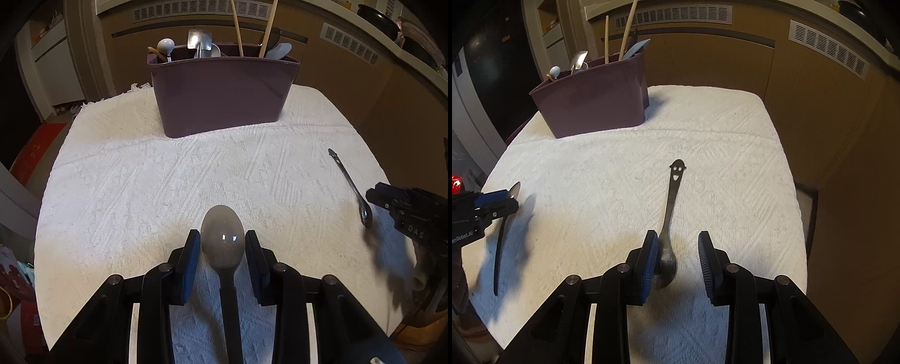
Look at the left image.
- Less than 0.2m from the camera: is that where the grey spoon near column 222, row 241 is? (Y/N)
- Y
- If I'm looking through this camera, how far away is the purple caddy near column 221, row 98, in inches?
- ~7.3in
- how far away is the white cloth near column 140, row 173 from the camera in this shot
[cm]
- ~18.3cm
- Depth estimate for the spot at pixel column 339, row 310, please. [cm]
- ~4.5cm
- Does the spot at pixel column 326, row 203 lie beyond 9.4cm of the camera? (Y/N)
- Y
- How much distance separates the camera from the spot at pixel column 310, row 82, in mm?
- ~562mm
